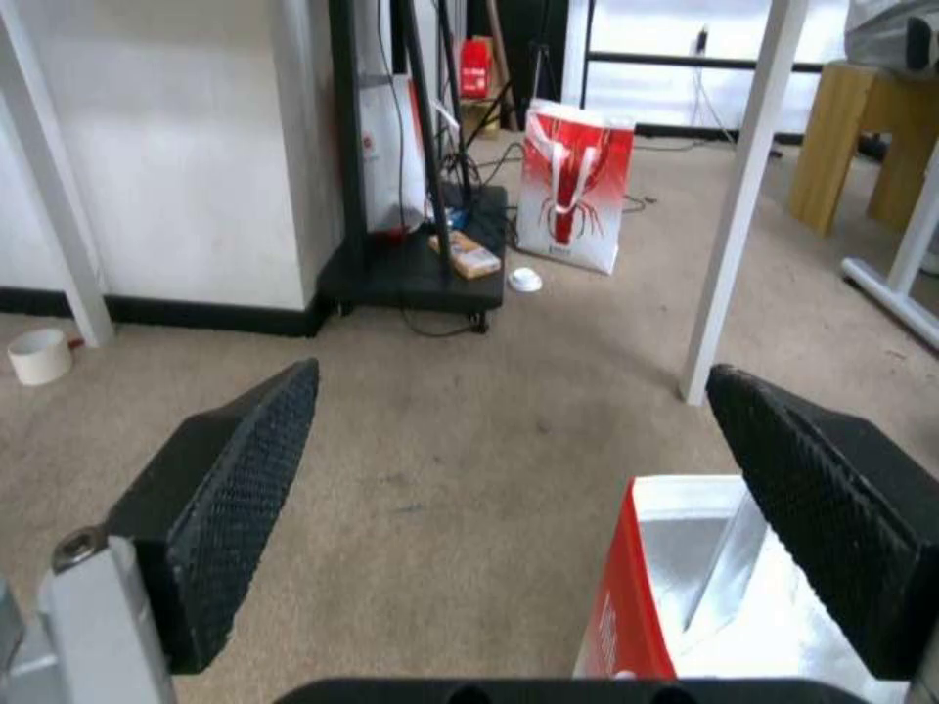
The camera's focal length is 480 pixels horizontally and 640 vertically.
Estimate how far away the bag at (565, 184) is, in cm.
127.2
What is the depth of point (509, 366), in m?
0.971
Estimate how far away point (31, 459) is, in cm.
74.4
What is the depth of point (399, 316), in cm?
109.8
